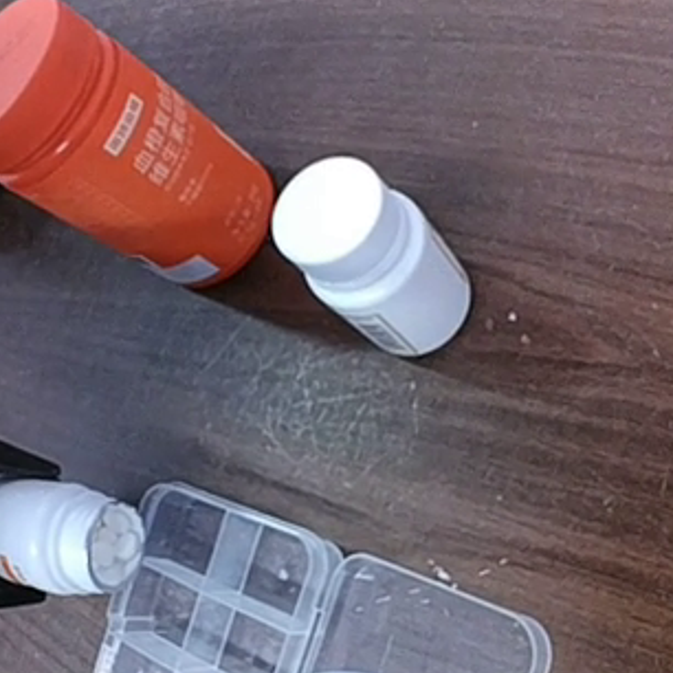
[request] Which of the orange bottle at (49, 106) or the white bottle at (368, 249) does not have the other one to its left, from the camera's view?
[reply] The orange bottle.
[request] Which side edge of the frame is the orange bottle at (49, 106) closest to: right or left?
[reply] Left.
